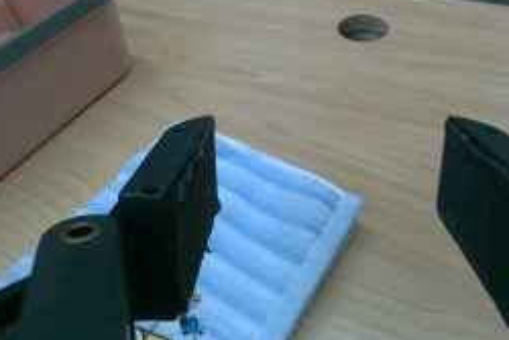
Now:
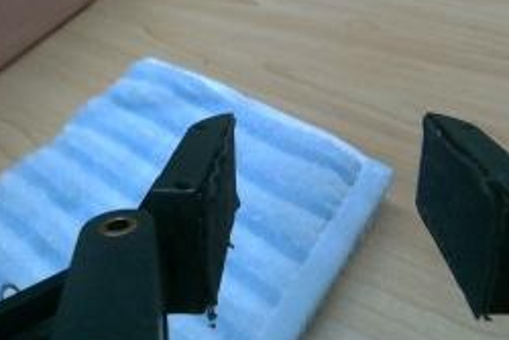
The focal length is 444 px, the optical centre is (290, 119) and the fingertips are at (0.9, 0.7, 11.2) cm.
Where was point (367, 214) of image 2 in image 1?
[345, 232]
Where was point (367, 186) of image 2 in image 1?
[344, 211]
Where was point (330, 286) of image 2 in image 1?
[320, 284]
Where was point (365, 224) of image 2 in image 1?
[344, 239]
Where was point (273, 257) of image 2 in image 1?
[280, 262]
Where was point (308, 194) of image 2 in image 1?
[303, 218]
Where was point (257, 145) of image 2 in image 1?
[265, 185]
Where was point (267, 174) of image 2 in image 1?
[273, 205]
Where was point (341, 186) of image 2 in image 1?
[326, 212]
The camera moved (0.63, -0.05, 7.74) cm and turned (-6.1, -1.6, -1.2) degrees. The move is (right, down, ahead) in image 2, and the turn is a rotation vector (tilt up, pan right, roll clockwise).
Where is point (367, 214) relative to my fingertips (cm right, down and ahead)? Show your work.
Match in image 1: (345, 232)
Lens distortion: small
Without the rotation = (345, 232) rotated by (6.1, 1.6, 1.2) degrees = (354, 184)
Parallax in y = 184 − 214 = -30 px
Pixels from centre = 184 − 119 = 65 px
Depth = (focal length × move down − pixels from centre × move ahead) ÷ parallax = (444 × (-0.05) − 65 × 7.74) ÷ (-30) = (-22.2 − 503.1) ÷ (-30) = -525.3 ÷ (-30) = 17.5 cm
Right of the camera = (x − centre x) × depth ÷ focal length = (367 − 290) × 17.5 ÷ 444 = 3.0 cm
Down from the camera = (y − centre y) × depth ÷ focal length = (214 − 119) × 17.5 ÷ 444 = 3.7 cm
From the fingertips = (right, down, depth) − fingertips = (3.0, 3.7, 17.5) − (0.9, 0.7, 11.2) = (2.1, 3.0, 6.3) cm
Between the fingers? no
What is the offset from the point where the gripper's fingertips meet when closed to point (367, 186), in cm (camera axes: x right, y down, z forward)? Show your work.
Match in image 1: (344, 211)
Lens distortion: small
Without the rotation = (344, 211) rotated by (6.1, 1.6, 1.2) degrees = (354, 164)
Parallax in y = 164 − 186 = -22 px
Pixels from centre = 164 − 119 = 45 px
Depth = (focal length × move down − pixels from centre × move ahead) ÷ parallax = (444 × (-0.05) − 45 × 7.74) ÷ (-22) = (-22.2 − 348.3) ÷ (-22) = -370.5 ÷ (-22) = 16.8 cm
Right of the camera = (x − centre x) × depth ÷ focal length = (367 − 290) × 16.8 ÷ 444 = 2.9 cm
Down from the camera = (y − centre y) × depth ÷ focal length = (186 − 119) × 16.8 ÷ 444 = 2.5 cm
From the fingertips = (right, down, depth) − fingertips = (2.9, 2.5, 16.8) − (0.9, 0.7, 11.2) = (2.0, 1.8, 5.6) cm
Between the fingers? no
